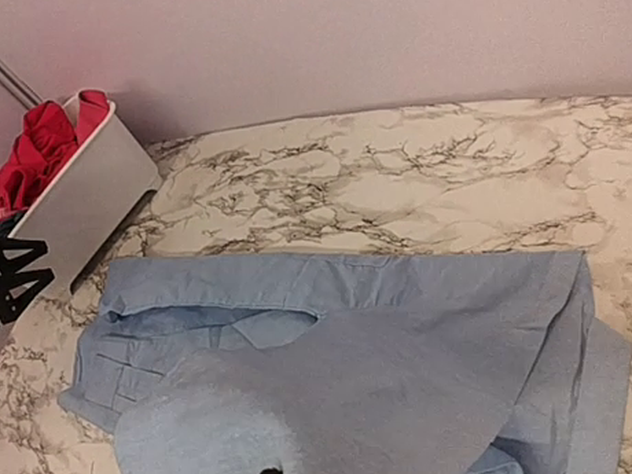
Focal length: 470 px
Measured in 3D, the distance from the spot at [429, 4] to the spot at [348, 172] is 9.2 inches.
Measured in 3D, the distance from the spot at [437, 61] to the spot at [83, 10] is 21.3 inches.
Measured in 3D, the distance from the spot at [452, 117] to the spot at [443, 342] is 11.9 inches.
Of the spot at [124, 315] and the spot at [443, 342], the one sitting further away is the spot at [124, 315].
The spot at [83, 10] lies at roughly 24.8 inches from the camera.
